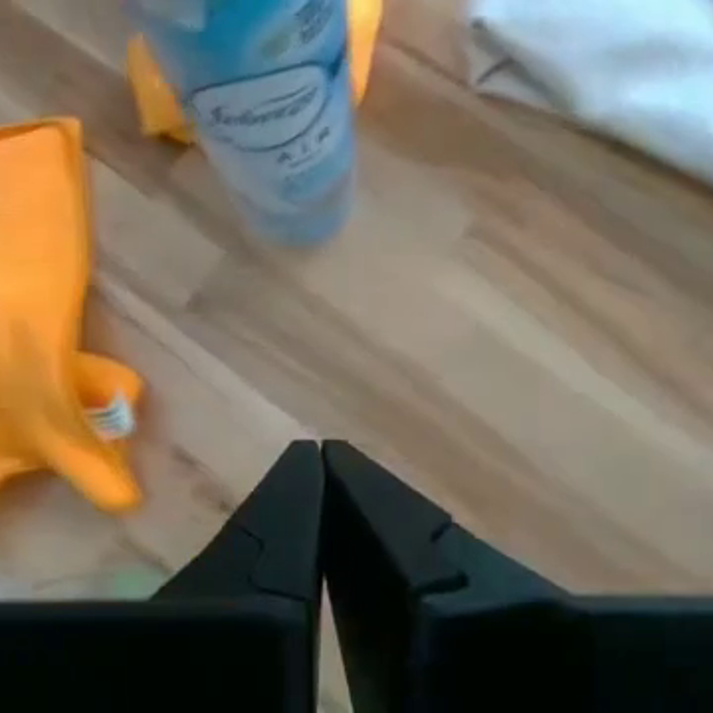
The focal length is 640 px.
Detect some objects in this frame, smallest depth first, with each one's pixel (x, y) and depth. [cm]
1. blue spray can: [264, 86]; 16.9 cm
2. orange cloth: [159, 107]; 30.5 cm

